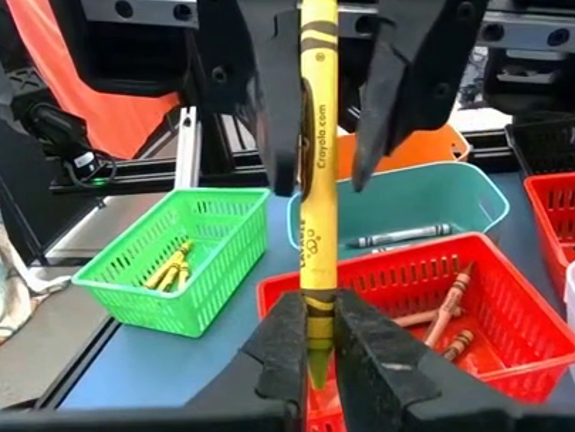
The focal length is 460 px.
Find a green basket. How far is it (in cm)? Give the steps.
Pixel: (213, 216)
Edges: (124, 321), (236, 189)
Apparent span = sqrt((236 - 124)^2 + (321 - 189)^2) = 173 px
Real span: about 15.5 cm
Distance from the camera = focal length * real span / apparent span = 460 * 15.5 / 173 = 41.2 cm
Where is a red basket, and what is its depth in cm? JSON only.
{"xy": [526, 347], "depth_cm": 25.1}
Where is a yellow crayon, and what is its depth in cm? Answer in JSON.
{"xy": [321, 350], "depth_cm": 10.4}
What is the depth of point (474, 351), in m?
0.290
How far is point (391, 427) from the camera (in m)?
0.067
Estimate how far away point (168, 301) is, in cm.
32.9
